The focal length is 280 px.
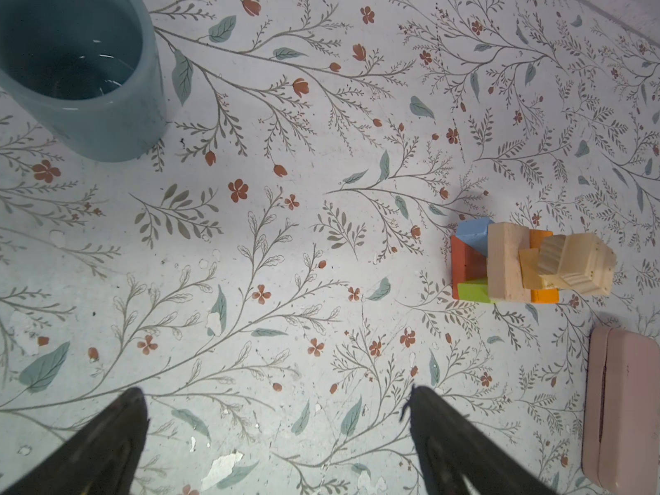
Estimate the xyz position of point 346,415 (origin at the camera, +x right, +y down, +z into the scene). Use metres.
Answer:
(0.011, 0.133, 0.243)

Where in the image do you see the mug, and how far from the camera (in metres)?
(72, 77), 0.156 metres

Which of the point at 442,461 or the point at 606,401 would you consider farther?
the point at 606,401

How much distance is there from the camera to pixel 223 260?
0.203m

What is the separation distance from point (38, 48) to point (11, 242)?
0.111 metres

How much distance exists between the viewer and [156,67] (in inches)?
5.22

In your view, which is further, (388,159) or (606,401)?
(606,401)

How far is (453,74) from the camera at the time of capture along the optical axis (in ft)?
1.077

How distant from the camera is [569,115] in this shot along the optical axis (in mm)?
414

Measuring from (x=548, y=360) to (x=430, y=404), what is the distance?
0.351 m

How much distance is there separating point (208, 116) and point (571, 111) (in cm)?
45.7

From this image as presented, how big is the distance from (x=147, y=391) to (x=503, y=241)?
29.0 cm

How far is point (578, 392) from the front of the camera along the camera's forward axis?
380 mm

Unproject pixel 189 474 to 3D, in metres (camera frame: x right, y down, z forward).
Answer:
(-0.100, 0.151, 0.184)

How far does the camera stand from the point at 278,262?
223mm

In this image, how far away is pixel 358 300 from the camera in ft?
0.838

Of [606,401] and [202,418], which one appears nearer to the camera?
[202,418]

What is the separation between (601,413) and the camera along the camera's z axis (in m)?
0.369
